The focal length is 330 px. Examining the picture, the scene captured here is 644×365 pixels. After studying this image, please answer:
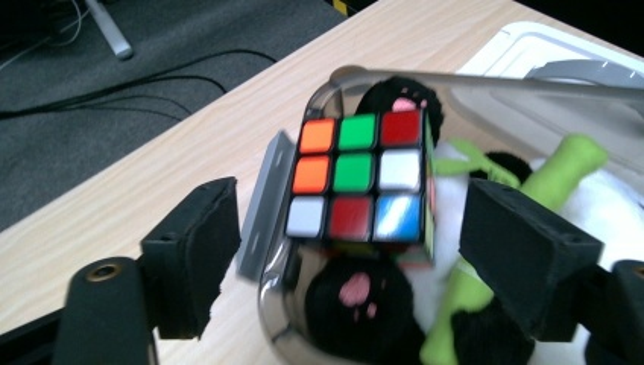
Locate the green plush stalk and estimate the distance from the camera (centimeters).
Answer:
(559,175), 14.2 centimeters

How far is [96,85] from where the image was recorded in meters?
1.348

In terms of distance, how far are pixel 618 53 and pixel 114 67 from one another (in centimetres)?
163.5

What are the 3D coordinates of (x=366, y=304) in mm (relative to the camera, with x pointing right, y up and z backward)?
(17, -47, -127)

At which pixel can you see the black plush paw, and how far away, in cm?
[357, 292], 12.9 cm

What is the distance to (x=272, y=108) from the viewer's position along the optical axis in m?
0.362

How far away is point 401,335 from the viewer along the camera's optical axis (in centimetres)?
12.9

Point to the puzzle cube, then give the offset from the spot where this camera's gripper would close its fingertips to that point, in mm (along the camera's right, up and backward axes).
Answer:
(362, 177), offset (7, 10, -24)

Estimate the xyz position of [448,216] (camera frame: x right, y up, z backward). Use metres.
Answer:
(0.063, -0.017, -0.164)

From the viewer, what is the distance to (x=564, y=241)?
0.215 ft

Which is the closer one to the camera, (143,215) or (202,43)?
(143,215)

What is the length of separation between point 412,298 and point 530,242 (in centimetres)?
7.5

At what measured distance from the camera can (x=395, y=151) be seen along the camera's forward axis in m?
0.139

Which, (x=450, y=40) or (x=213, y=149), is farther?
(x=450, y=40)

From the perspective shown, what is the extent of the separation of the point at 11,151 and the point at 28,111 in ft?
0.631

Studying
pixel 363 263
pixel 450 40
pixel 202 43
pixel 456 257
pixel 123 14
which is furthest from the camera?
pixel 123 14

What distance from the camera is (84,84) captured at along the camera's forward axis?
1.356 meters

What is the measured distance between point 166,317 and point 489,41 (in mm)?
429

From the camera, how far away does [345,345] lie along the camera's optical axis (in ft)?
0.406

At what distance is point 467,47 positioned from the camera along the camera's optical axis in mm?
388
